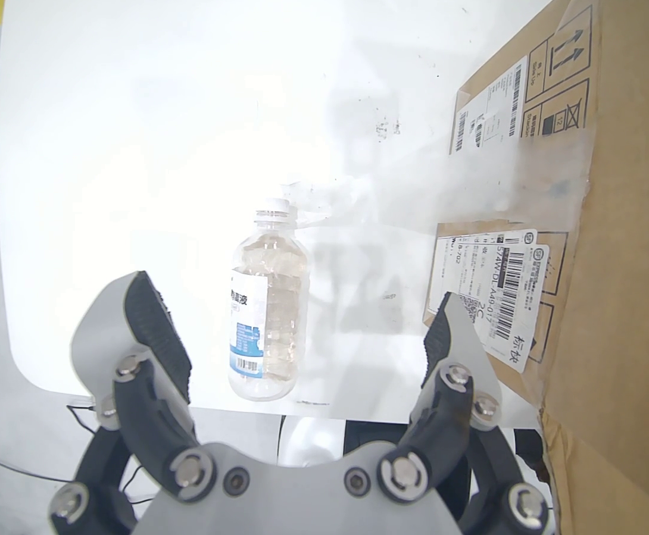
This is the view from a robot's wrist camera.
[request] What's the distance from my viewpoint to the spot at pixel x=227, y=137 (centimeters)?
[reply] 27.7 centimetres.
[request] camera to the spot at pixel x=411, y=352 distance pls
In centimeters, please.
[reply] 31.7 centimetres.
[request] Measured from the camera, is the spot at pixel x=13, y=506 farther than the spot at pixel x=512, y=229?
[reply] Yep.
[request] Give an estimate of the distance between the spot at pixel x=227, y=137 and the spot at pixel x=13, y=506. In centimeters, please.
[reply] 177.2 centimetres.
